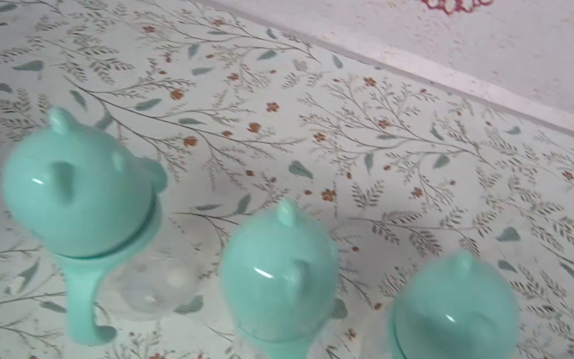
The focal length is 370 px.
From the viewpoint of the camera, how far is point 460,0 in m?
0.489

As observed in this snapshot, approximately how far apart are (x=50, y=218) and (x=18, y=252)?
219 millimetres

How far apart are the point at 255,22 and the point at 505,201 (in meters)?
0.446

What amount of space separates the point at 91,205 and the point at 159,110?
0.964ft

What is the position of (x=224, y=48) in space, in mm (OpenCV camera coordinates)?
(-83, -173, 569)

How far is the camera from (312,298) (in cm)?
19.1

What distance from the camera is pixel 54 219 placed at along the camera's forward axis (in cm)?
22.4

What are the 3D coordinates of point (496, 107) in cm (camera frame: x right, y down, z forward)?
(32.5, -10.5, 53.3)

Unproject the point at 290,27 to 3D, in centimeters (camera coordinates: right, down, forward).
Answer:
(1.2, -22.9, 62.7)

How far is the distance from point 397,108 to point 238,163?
232 millimetres

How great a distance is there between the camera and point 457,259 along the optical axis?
0.607 ft

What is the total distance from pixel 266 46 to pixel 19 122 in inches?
12.07

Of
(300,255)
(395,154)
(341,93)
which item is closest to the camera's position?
(300,255)

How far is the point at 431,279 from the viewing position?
0.192 metres

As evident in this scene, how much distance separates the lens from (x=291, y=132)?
487 millimetres

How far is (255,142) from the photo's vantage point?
0.477 metres

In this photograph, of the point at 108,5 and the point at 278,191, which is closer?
the point at 278,191

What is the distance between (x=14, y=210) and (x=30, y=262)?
19.3cm

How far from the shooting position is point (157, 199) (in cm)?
27.3

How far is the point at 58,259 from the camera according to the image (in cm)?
25.5

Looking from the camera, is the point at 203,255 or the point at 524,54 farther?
the point at 524,54

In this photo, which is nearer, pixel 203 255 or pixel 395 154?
pixel 203 255

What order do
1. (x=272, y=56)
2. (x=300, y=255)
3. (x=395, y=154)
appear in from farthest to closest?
(x=272, y=56), (x=395, y=154), (x=300, y=255)
